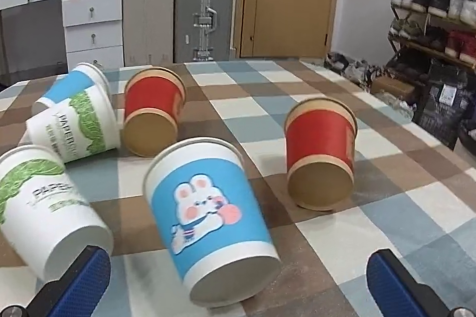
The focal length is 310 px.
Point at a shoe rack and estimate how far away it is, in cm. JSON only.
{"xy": [441, 10], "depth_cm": 132.2}
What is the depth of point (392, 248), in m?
0.214
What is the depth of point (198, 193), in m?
0.165
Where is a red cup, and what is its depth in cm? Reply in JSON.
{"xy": [321, 157], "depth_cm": 22.2}
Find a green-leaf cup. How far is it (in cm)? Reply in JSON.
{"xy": [75, 133], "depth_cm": 25.6}
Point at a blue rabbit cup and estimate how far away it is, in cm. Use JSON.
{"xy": [207, 218], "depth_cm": 15.5}
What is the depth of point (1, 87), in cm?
164.9
